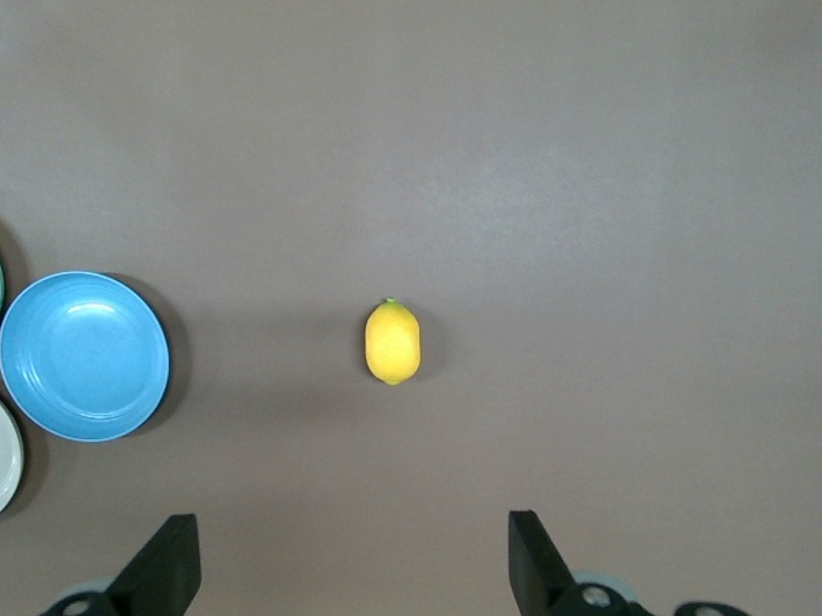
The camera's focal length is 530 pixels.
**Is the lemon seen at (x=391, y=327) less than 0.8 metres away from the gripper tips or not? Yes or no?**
yes

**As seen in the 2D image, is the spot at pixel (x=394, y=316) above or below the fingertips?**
above

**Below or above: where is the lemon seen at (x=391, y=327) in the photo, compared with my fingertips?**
above

